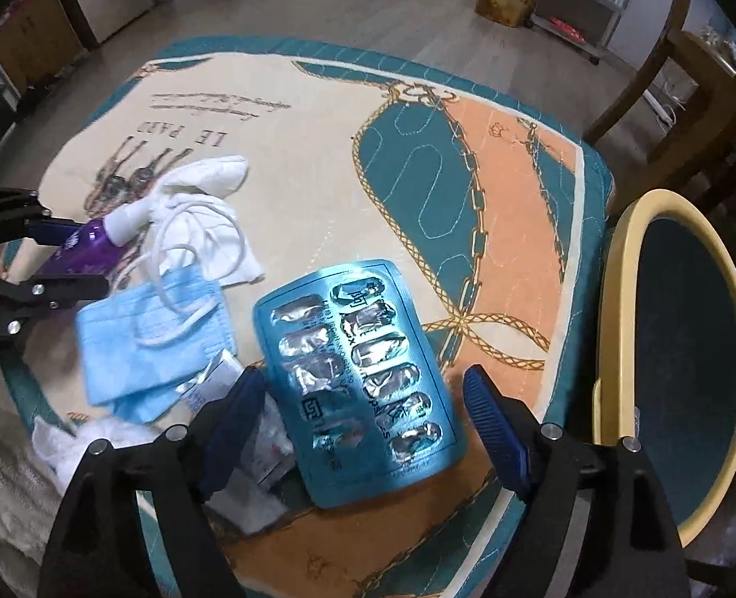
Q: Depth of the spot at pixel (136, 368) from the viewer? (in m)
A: Approximately 0.099 m
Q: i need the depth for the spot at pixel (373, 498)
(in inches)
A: Approximately 4.3 in
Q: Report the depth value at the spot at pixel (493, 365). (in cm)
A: Approximately 12.6 cm
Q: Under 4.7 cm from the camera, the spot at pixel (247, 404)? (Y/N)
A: N
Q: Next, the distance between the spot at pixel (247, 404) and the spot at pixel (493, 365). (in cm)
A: Approximately 10.2 cm
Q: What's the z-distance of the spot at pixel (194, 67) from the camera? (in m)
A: Approximately 0.201 m
